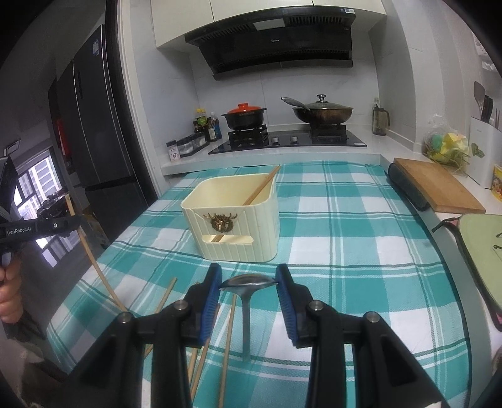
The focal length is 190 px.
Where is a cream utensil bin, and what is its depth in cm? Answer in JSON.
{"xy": [250, 234], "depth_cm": 31.5}
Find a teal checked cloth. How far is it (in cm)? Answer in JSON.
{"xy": [353, 241], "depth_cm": 34.3}
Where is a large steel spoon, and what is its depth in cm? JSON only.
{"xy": [244, 285], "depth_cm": 11.6}
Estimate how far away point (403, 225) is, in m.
0.341
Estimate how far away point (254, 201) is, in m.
0.390
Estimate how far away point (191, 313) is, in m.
0.069
